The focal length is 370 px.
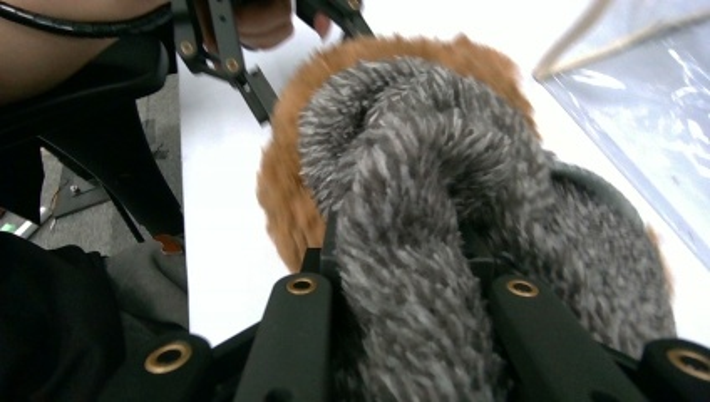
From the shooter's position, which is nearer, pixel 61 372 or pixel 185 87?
pixel 61 372

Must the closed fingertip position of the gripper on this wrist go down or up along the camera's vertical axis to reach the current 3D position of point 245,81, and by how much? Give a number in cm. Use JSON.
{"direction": "up", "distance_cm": 6.5}

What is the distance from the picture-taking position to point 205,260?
26.0 cm

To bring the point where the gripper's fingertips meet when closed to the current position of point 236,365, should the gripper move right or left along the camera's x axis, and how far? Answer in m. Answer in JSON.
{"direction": "left", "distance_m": 0.031}

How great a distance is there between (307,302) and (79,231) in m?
1.437

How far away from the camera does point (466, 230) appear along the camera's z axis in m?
0.088

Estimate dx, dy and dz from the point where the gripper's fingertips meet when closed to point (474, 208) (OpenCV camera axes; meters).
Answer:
(0.020, -0.005, -0.024)

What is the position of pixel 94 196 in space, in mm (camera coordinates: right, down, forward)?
(-893, -14, 1240)

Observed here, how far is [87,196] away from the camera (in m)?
1.246

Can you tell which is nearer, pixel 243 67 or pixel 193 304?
pixel 243 67

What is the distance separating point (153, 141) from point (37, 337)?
1.260m

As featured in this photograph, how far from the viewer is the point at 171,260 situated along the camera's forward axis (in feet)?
1.200

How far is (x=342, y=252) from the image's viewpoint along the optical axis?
77 millimetres

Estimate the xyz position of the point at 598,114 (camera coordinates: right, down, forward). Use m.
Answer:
(0.179, -0.063, 0.266)

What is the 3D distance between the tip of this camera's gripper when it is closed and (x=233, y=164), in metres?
0.223

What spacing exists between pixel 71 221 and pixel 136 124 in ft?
3.557

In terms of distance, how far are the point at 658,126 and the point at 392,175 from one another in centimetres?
27.2

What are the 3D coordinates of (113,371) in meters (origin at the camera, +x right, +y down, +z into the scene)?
(-0.177, 0.125, 0.264)

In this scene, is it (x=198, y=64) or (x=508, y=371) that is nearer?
(x=508, y=371)

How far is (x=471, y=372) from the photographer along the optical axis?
0.207ft

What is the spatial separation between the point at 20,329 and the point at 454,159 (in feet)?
1.074

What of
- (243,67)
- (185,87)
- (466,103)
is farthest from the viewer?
(185,87)

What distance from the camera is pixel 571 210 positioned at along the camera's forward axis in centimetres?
9.3

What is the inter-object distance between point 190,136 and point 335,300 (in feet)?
0.990

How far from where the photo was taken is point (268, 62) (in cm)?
36.7

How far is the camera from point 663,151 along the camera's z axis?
0.788 ft

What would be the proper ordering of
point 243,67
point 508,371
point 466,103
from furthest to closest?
point 243,67 → point 466,103 → point 508,371
